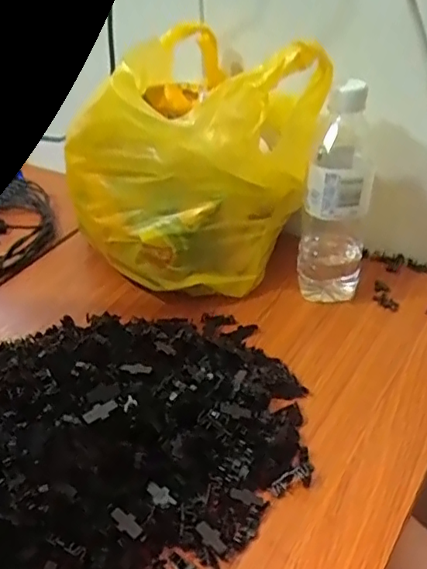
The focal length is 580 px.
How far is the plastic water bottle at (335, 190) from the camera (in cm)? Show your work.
Endpoints: (353, 78), (320, 303)
True size ≈ 22.2 cm
Apparent size = √((353 - 320)² + (303 - 78)²) = 227 px
Depth = focal length × true size / apparent size = 580 × 22.2 / 227 = 56.7 cm
